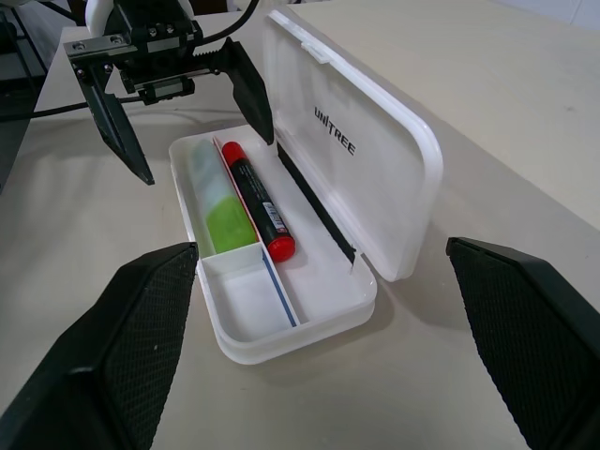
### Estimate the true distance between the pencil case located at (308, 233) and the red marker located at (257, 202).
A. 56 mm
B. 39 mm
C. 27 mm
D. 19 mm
B.

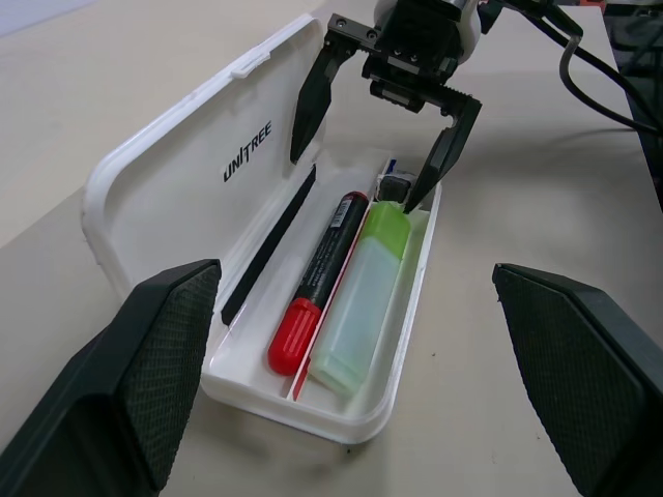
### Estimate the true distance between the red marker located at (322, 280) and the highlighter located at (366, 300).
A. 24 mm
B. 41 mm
A.

